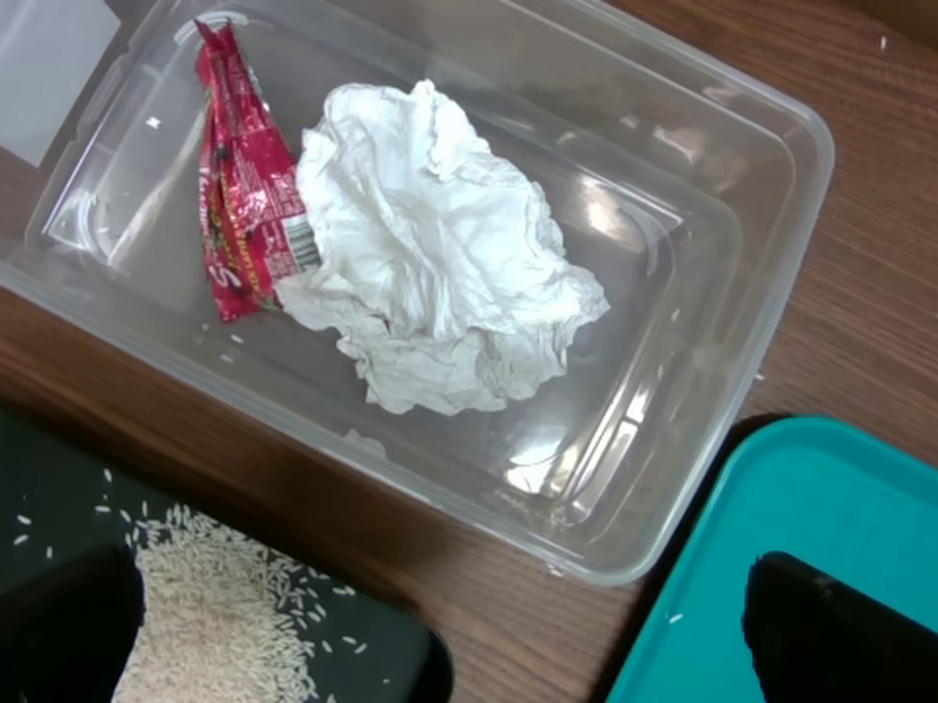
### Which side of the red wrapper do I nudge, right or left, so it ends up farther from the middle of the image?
right

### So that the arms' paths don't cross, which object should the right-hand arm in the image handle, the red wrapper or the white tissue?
the white tissue

